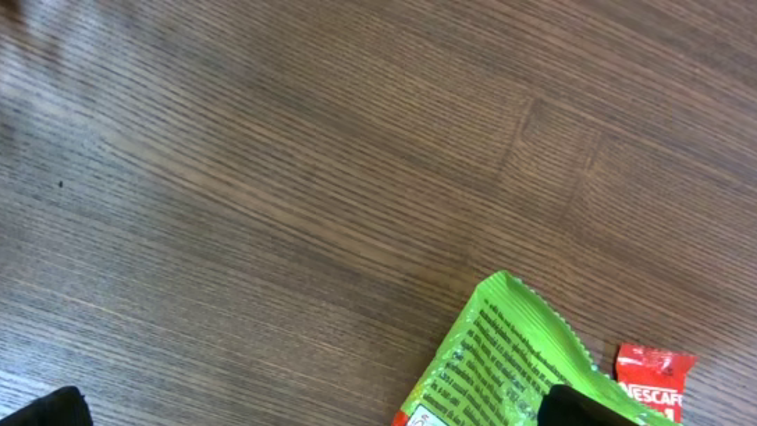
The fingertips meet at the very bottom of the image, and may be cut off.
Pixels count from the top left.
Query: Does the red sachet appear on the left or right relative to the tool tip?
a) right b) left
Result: a
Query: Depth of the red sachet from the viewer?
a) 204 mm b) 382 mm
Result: a
